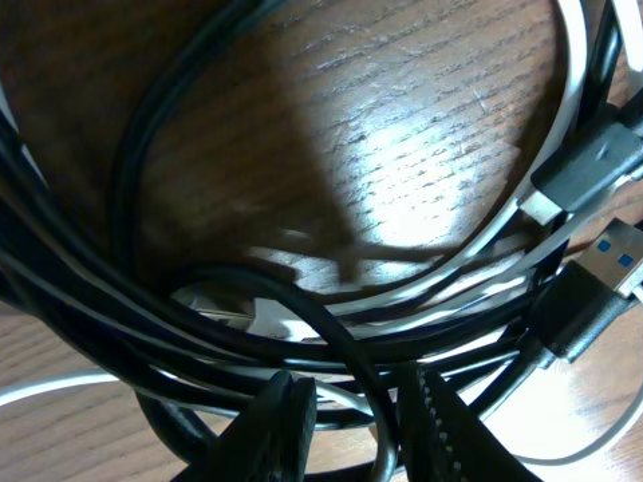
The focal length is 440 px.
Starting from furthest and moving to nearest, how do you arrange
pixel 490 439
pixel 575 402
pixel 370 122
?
1. pixel 575 402
2. pixel 370 122
3. pixel 490 439

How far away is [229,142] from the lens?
8.3 centimetres

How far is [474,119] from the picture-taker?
0.09 meters

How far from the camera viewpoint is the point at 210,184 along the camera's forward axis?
8.7 centimetres

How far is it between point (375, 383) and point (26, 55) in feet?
0.27

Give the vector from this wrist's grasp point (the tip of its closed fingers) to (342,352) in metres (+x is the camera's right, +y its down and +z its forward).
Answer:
(-0.003, -0.011, -0.007)

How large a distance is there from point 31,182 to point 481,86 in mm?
80

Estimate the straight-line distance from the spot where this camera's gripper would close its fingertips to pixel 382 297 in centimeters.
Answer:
2.5

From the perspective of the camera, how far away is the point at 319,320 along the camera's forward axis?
8.8cm

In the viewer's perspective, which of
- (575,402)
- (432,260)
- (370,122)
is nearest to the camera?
(370,122)

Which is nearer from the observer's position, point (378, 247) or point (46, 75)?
point (46, 75)

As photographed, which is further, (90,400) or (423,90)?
(90,400)

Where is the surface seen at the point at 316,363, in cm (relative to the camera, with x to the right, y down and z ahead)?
(-0.1, 2.6, 9.2)

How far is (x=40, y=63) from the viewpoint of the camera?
7.3cm

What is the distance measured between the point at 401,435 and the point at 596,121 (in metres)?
0.07

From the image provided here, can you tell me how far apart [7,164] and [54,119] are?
0.01 metres

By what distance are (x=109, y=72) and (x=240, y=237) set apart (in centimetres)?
3.8

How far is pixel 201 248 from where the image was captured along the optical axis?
9.5cm

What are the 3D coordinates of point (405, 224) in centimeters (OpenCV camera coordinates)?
(1.9, -0.4, 9.8)

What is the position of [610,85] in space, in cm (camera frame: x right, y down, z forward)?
(5.7, -3.1, 8.1)

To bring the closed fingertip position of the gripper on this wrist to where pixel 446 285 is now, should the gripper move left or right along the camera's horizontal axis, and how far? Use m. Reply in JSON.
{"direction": "right", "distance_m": 0.025}

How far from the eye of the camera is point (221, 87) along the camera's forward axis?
7.8cm

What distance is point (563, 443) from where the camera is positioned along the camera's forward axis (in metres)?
0.17

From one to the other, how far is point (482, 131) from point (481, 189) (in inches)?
0.54

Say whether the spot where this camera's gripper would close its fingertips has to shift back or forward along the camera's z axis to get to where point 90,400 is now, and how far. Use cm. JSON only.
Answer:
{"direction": "forward", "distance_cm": 2.1}

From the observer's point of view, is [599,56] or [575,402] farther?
[575,402]

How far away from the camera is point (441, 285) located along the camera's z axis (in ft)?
0.36
